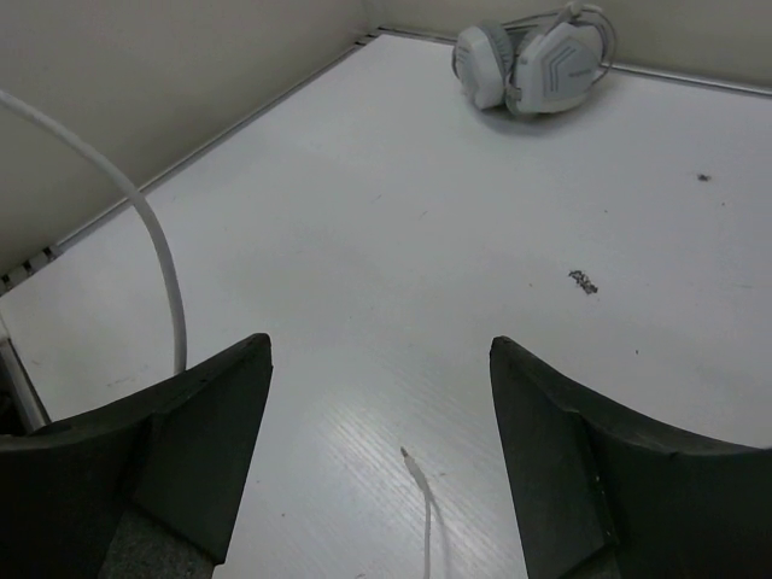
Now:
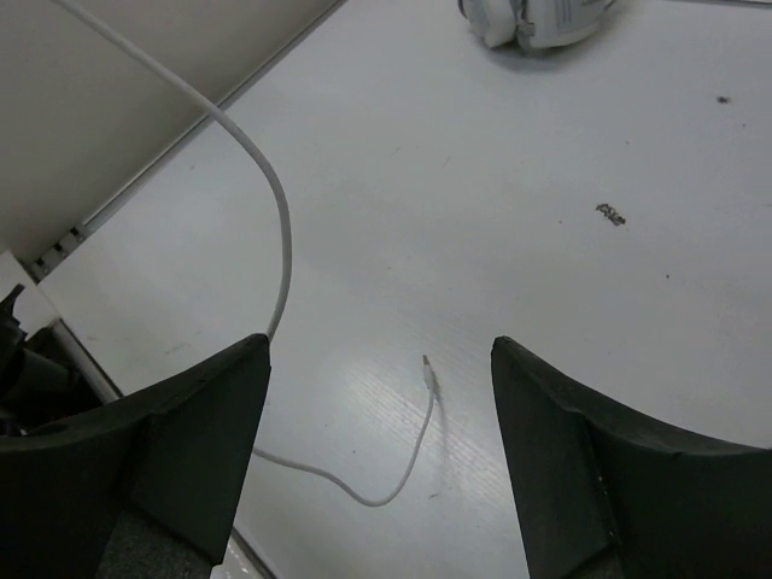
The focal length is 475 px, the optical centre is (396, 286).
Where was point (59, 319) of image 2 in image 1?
[8, 338]
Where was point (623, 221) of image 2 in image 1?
[595, 290]
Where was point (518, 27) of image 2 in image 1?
[505, 90]
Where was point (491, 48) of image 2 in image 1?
[481, 110]
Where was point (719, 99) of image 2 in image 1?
[700, 177]
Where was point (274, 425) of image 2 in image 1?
hidden
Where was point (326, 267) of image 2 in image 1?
[287, 310]
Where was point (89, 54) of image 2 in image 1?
[89, 81]
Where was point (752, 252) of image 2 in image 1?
[726, 333]
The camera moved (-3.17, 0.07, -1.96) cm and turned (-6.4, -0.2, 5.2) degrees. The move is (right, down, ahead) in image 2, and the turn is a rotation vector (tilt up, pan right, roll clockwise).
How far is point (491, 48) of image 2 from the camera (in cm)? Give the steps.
Same point in image 1: (481, 110)
Lens distortion: small
Corrected for the turn = (481, 110) rotated by (6.4, 0.2, -5.2) degrees = (467, 39)
Parallax in x = 467 − 491 = -24 px
Pixels from centre = 467 − 396 = 71 px
Depth = (focal length × move right − pixels from centre × move ahead) / parallax = (475 × (-3.17) − 71 × (-1.96)) / (-24) = (-1505.75 − (-139.16)) / (-24) = -1366.59 / (-24) = 56.9 cm
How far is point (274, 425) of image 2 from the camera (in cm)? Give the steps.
Same point in image 1: hidden, so can't triangulate
Depth ≈ 39.0 cm
